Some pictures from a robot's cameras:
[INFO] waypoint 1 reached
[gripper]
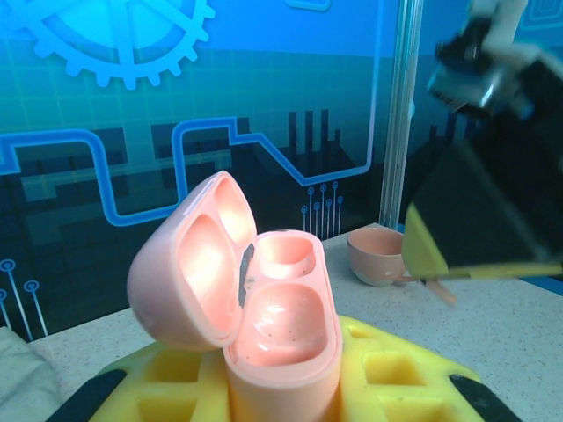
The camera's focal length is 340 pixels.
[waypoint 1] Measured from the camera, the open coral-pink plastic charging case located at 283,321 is 0.070 m away.
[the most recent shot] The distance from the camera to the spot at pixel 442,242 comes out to 0.149 m.
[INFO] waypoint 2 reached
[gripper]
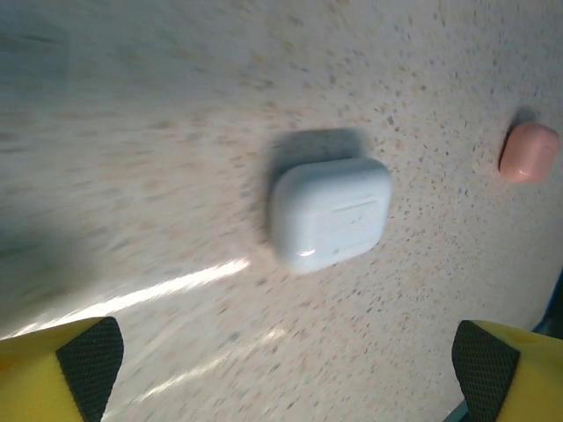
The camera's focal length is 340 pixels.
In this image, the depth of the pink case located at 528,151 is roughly 0.241 m.
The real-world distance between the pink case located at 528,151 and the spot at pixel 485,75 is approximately 0.075 m.
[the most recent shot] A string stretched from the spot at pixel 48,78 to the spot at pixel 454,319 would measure 0.334 m.
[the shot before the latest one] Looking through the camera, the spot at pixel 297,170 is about 0.717 m away.
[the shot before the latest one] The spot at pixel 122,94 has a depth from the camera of 0.487 m.
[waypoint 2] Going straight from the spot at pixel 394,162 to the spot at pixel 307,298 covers 0.083 m.
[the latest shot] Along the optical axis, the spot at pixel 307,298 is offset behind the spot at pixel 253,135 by 0.047 m.
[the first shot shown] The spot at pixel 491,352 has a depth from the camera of 0.465 m.
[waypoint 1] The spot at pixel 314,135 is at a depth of 0.718 m.
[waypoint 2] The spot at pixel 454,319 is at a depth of 0.306 m.
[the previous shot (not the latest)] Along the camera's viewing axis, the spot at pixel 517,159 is 0.137 m out.
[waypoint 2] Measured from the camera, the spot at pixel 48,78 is 0.083 m away.
